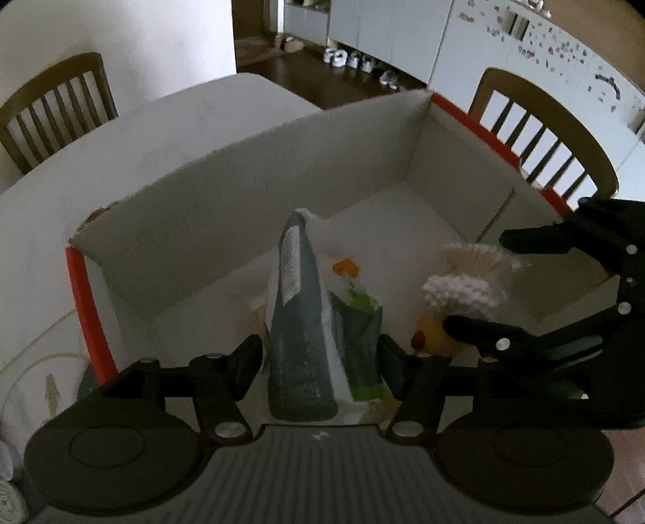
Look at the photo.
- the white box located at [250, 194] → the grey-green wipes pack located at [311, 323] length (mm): 104
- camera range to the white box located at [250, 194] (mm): 183
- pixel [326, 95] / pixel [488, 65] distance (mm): 1050
